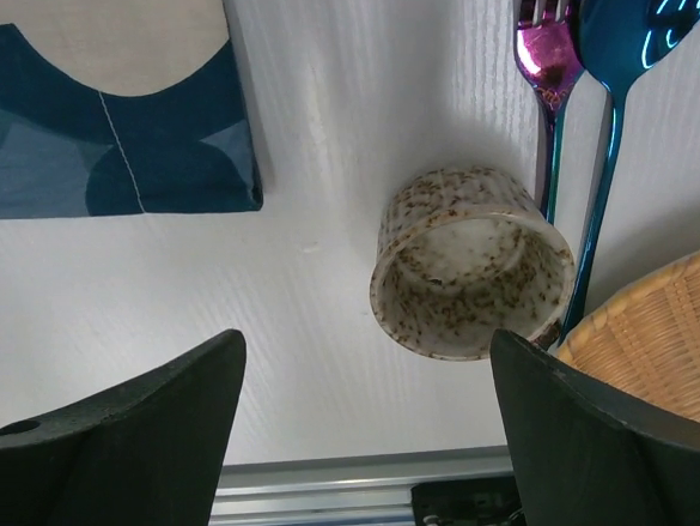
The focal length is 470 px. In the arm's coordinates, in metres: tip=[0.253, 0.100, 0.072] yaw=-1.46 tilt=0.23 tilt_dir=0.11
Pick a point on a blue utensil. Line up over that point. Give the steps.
Blue utensil: pixel (634, 20)
Where the gripper would land: (367, 293)
Error right in the picture ≈ 0.075 m
Error up in the picture ≈ 0.085 m
Picture right, in the arm's axes = (cos(yaw), sin(yaw)) = (cos(-1.46), sin(-1.46)) = (0.111, -0.994)
Picture up, in the arm's axes = (-sin(yaw), cos(yaw)) = (0.994, 0.111)
Move = error right · picture right + error up · picture up = 0.075 · (0.111, -0.994) + 0.085 · (0.994, 0.111) = (0.093, -0.065) m
New position = tip + move = (0.253, 0.100) + (0.093, -0.065) = (0.346, 0.035) m
Length of the move = √(0.093² + (-0.065)²) = 0.113 m
Lined up before moving (within 0.02 m)? 0.113 ≥ 0.02, so no
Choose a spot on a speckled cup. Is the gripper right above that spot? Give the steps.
Speckled cup: pixel (472, 264)
Where the gripper would land: (367, 293)
Error right in the picture ≈ 0.044 m
Error up in the picture ≈ -0.011 m (measured in the arm's xy plane; from this camera angle, the point appears above the landing spot)
Picture right, in the arm's axes = (cos(yaw), sin(yaw)) = (cos(-1.46), sin(-1.46)) = (0.111, -0.994)
Picture up, in the arm's axes = (-sin(yaw), cos(yaw)) = (0.994, 0.111)
Move = error right · picture right + error up · picture up = 0.044 · (0.111, -0.994) + (-0.011) · (0.994, 0.111) = (-0.006, -0.045) m
New position = tip + move = (0.253, 0.100) + (-0.006, -0.045) = (0.247, 0.055) m
Length of the move = √((-0.006)² + (-0.045)²) = 0.045 m
Lined up (within 0.02 m)? 0.045 ≥ 0.02, so no
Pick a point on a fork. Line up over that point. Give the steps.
Fork: pixel (547, 56)
Where the gripper would land: (367, 293)
Error right in the picture ≈ 0.057 m
Error up in the picture ≈ 0.072 m
Picture right, in the arm's axes = (cos(yaw), sin(yaw)) = (cos(-1.46), sin(-1.46)) = (0.111, -0.994)
Picture up, in the arm's axes = (-sin(yaw), cos(yaw)) = (0.994, 0.111)
Move = error right · picture right + error up · picture up = 0.057 · (0.111, -0.994) + 0.072 · (0.994, 0.111) = (0.078, -0.049) m
New position = tip + move = (0.253, 0.100) + (0.078, -0.049) = (0.331, 0.051) m
Length of the move = √(0.078² + (-0.049)²) = 0.092 m
Lined up before moving (within 0.02 m)? 0.092 ≥ 0.02, so no
